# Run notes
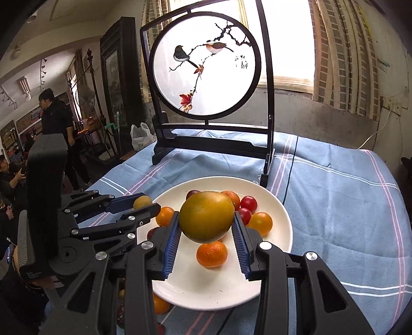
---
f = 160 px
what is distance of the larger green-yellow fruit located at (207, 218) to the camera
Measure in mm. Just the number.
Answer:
95
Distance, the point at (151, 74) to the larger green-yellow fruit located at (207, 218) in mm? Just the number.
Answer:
441
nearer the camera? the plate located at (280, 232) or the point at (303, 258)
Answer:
point at (303, 258)
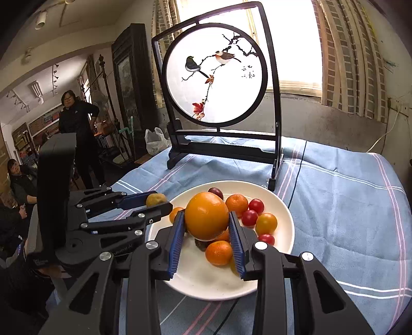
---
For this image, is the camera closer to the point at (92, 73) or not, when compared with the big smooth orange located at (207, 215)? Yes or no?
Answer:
No.
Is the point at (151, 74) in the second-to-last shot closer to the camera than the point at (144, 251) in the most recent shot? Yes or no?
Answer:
No.
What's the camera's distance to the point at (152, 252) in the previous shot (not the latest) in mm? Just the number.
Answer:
70
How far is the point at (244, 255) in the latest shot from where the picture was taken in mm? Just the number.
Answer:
75
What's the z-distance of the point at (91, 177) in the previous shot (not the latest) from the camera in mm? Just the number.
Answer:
1911
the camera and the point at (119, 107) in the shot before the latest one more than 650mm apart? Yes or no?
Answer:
Yes.
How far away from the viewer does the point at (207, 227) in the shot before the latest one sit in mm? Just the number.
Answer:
95
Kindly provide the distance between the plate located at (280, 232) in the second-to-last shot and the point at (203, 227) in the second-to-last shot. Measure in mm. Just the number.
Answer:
174
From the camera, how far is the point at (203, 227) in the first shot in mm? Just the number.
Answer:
95
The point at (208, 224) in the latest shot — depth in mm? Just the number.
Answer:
114
